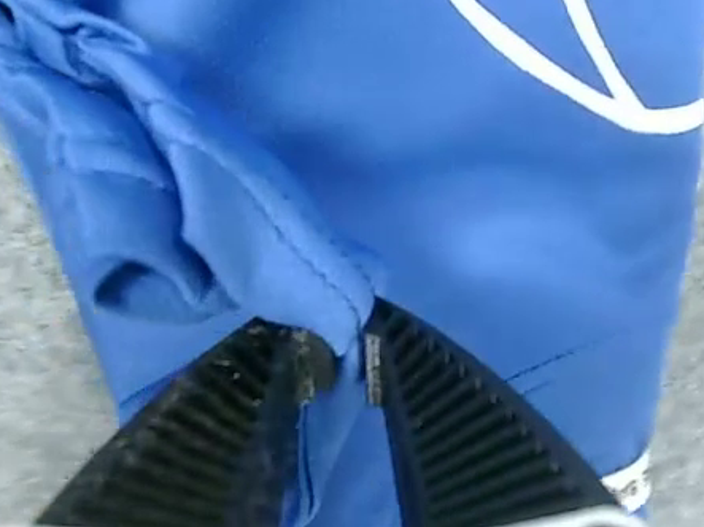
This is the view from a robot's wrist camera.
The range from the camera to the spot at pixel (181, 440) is 9.6 centimetres.
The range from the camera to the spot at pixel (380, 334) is 12.2 centimetres.
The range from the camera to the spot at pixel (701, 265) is 17.3 centimetres.
